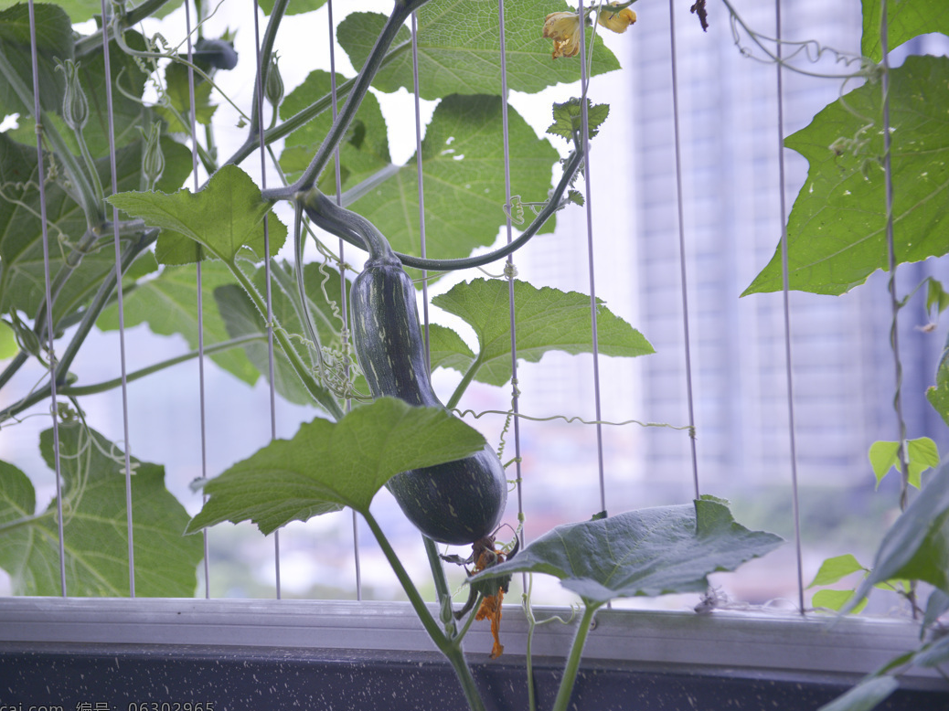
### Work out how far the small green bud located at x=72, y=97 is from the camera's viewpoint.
29.4 inches.

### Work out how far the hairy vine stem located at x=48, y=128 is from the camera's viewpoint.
31.9 inches.

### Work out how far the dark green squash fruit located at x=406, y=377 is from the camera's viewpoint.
24.4 inches.

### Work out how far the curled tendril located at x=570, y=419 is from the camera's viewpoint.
25.6 inches.

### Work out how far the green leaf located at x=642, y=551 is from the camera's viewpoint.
23.3 inches.

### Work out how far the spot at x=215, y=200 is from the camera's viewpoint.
26.0 inches.

